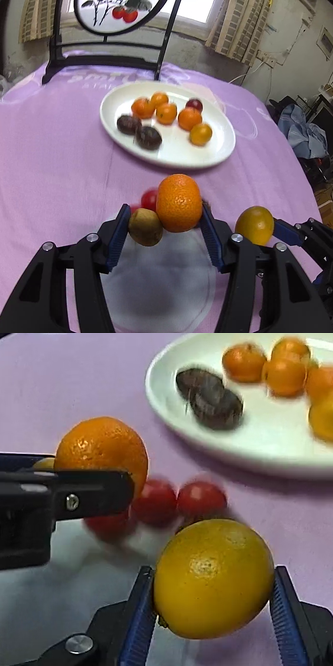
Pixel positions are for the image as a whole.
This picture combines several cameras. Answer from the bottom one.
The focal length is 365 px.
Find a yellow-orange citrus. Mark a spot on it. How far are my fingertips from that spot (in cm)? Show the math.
Where the fingertips would meet: at (217, 584), depth ~ 12.9 cm
Yellow-orange citrus: at (213, 578), depth ~ 10.2 cm
Ahead = object depth - fingertip depth = 10.2 - 12.9 = -2.7 cm
Right of the fingertips ~ -0.1 cm
Down from the fingertips ~ -1.0 cm
Distance = sqrt(ahead**2 + right**2 + down**2) = sqrt((-2.7)**2 + (-0.1)**2 + (-1.0)**2) = 2.9 cm
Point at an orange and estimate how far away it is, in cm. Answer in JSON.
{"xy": [102, 448], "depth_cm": 15.0}
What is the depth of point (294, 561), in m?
0.20
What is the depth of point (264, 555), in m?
0.11
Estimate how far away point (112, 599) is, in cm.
19.3
